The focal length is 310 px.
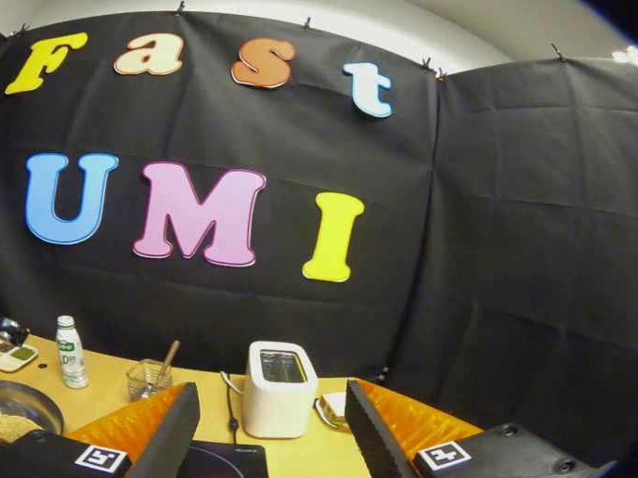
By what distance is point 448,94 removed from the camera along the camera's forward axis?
119.3 centimetres

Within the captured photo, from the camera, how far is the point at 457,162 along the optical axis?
1.088 m

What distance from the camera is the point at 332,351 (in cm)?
97.8

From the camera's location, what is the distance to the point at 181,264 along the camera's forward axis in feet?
2.699

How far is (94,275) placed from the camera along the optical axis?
2.370 ft

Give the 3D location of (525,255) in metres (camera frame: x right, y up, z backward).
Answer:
(0.680, -0.049, -0.796)

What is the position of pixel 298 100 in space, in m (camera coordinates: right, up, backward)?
(-0.055, 0.567, -0.967)

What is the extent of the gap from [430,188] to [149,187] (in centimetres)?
103.0

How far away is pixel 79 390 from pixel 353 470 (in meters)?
0.622

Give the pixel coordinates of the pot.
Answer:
(33, 406)

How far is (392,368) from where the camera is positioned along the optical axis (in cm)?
103.6

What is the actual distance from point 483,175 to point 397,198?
36.3 cm

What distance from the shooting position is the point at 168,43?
79.1 cm

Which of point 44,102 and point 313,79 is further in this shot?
point 313,79

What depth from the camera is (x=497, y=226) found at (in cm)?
90.2

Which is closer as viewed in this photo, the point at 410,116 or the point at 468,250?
the point at 468,250

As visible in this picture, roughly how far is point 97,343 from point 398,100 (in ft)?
5.124
